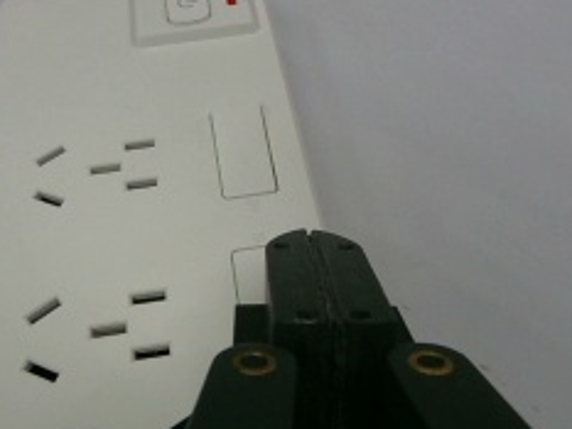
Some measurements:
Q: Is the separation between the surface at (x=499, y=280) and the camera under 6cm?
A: no
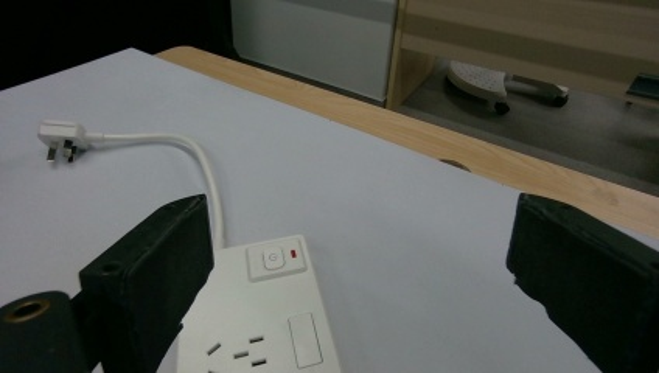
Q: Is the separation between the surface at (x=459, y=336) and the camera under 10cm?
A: no
